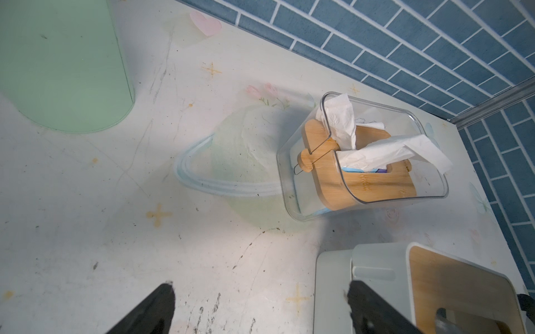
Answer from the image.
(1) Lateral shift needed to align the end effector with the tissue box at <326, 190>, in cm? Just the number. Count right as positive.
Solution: 7.0
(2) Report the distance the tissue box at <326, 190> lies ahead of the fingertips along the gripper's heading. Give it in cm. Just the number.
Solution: 11.3
